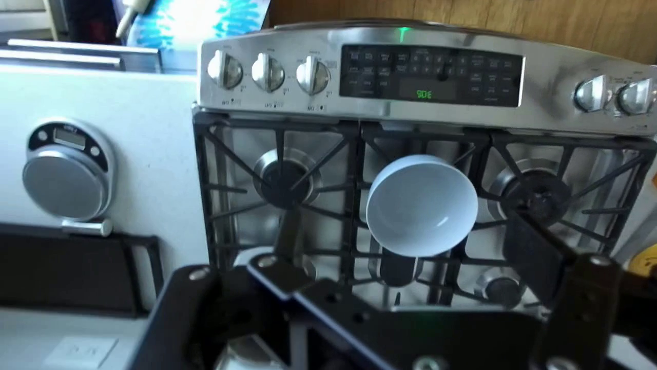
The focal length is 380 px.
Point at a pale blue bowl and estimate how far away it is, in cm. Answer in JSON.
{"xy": [422, 208], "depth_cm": 60.8}
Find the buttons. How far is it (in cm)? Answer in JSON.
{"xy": [477, 77], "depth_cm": 57.8}
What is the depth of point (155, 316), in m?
0.09
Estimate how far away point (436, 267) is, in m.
0.69
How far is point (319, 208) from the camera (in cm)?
64.1
